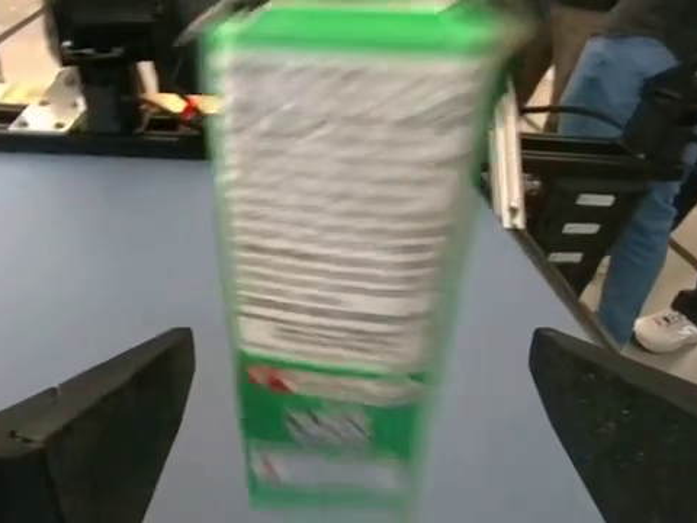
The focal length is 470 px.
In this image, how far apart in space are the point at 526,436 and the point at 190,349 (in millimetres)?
218

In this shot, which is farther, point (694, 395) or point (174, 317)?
point (174, 317)

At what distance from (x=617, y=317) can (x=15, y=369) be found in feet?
4.505

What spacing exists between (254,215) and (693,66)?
0.596m

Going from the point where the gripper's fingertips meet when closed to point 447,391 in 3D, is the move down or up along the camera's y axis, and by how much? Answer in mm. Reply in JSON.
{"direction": "down", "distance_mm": 55}

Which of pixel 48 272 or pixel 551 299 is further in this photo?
pixel 551 299

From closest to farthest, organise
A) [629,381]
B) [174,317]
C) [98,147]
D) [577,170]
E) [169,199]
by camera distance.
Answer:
[629,381] < [174,317] < [169,199] < [98,147] < [577,170]

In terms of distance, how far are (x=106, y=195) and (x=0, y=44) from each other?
340.6cm

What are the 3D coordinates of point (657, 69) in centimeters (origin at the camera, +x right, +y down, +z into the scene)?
(35.0, -21.9, 55.3)

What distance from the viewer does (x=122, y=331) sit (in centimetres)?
27.1

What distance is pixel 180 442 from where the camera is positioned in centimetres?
22.5

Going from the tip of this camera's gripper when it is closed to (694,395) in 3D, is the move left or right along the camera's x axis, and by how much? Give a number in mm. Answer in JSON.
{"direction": "right", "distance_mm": 49}

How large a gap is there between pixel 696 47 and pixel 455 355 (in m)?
0.441

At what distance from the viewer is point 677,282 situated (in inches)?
76.31

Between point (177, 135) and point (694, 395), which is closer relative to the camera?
point (694, 395)

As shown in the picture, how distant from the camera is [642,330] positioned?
161.9cm

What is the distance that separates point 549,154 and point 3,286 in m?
0.529

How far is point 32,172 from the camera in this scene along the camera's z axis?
0.389 meters

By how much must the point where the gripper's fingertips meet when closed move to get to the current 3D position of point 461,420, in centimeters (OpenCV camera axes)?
(5.8, 6.8, 15.2)

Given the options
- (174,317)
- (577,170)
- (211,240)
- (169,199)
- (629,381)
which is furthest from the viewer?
(577,170)

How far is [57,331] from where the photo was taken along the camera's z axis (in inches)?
10.34

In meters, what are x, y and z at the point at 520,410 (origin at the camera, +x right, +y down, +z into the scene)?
(0.098, 0.085, 0.273)

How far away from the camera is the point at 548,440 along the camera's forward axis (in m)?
0.260

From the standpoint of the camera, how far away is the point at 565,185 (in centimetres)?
53.9

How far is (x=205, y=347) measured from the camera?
272 mm

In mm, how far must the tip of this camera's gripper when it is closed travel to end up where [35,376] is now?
217

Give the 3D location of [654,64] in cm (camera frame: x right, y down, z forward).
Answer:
(34.8, -22.5, 55.4)
